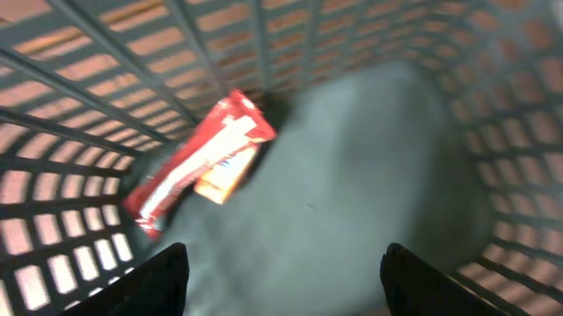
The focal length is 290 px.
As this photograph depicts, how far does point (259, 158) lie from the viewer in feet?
0.99

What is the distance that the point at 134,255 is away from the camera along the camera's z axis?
27.6 cm

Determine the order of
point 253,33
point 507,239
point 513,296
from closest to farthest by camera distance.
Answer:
1. point 253,33
2. point 513,296
3. point 507,239

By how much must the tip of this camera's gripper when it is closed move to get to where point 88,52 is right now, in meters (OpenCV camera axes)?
(-0.089, -0.083, 0.035)

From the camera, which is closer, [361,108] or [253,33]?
[253,33]

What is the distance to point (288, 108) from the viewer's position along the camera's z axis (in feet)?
1.00

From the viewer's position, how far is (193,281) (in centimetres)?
28.7

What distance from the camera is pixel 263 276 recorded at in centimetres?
29.2

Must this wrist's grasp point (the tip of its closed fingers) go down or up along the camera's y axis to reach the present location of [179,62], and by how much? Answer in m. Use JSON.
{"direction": "up", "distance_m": 0.090}

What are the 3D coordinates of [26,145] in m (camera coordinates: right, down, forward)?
(-0.153, -0.008, 0.168)

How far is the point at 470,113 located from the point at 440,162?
0.195 ft

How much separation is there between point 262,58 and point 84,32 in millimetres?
107

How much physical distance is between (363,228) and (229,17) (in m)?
0.24

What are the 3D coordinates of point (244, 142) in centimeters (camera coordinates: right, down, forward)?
(-3.0, -1.3, 22.5)

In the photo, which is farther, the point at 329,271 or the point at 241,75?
the point at 329,271

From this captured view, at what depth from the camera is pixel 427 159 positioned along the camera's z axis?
310 mm

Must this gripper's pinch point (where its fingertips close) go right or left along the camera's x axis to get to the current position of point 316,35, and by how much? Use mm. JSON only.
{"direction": "right", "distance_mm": 23}

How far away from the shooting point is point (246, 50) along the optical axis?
181 mm

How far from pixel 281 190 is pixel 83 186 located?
0.18 meters

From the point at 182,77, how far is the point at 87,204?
146mm

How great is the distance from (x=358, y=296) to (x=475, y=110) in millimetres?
216

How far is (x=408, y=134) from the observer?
312 mm

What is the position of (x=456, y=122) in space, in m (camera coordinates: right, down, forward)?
(0.183, -0.039, 0.300)

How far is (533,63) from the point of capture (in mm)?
203

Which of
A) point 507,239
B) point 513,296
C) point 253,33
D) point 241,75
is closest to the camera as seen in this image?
point 253,33

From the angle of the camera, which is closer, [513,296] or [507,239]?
[513,296]

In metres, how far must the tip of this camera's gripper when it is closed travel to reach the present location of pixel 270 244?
0.21
